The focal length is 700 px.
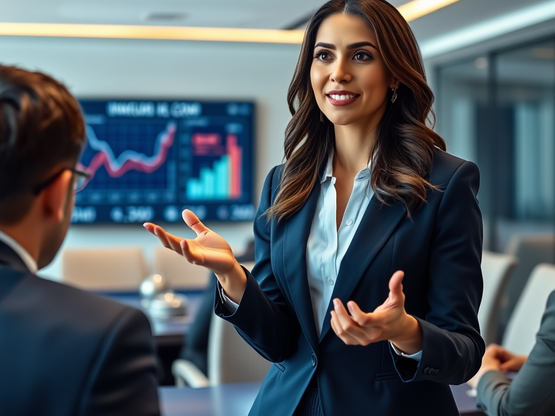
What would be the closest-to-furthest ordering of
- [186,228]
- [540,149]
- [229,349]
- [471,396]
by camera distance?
[471,396] → [229,349] → [540,149] → [186,228]

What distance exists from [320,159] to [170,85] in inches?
196

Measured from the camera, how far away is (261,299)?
146cm

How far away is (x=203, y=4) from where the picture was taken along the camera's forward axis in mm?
4895

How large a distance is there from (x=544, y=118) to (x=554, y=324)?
393 cm

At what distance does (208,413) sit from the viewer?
2.04 metres

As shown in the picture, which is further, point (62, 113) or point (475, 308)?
point (475, 308)

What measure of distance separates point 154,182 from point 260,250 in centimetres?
479

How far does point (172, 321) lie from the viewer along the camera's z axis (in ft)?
12.2

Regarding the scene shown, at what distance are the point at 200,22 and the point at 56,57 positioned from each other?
1.47 m

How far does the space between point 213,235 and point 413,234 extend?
1.38 feet

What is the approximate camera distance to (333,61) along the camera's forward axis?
60.6 inches

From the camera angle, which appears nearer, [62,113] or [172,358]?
[62,113]

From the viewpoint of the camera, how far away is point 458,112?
20.9 ft

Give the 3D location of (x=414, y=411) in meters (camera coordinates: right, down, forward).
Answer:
(0.27, 0.40, 1.36)

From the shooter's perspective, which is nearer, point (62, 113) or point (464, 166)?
point (62, 113)

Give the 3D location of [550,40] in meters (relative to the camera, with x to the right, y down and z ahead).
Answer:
(1.97, -1.21, 5.04)

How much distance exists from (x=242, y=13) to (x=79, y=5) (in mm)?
1173

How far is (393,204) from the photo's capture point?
1.43 m

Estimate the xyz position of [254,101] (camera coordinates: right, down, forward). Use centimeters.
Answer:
(-21, -99, 653)

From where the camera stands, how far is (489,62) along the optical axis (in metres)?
5.82

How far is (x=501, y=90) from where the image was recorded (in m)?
5.66

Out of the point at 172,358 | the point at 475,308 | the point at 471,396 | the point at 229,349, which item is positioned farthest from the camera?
the point at 172,358
